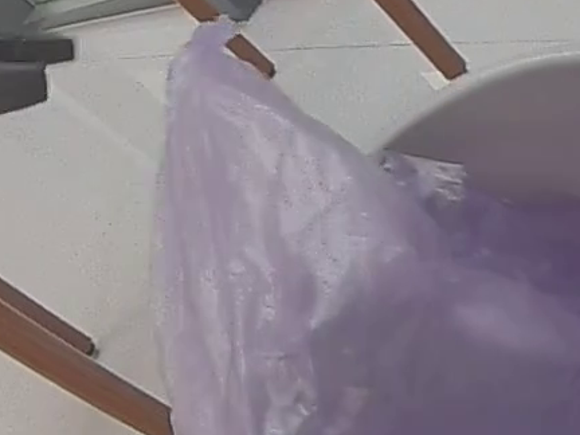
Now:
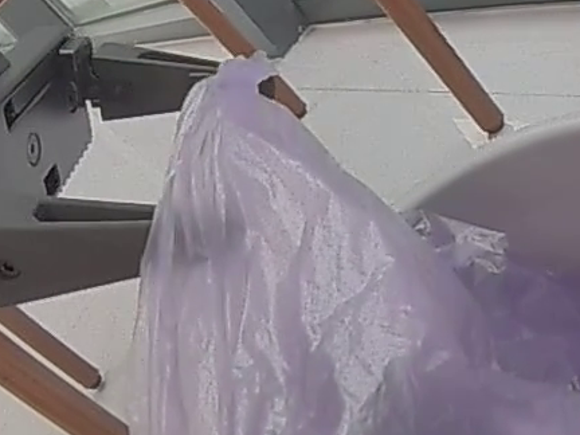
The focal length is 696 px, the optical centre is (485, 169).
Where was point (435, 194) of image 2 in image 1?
[399, 136]
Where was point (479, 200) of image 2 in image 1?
[440, 138]
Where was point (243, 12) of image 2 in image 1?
out of view
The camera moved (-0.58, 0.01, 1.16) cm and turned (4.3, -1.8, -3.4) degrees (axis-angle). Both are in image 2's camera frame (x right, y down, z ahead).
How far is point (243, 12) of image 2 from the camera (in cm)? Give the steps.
Match in image 1: out of view, so can't triangulate
Estimated depth ~ 99.8 cm
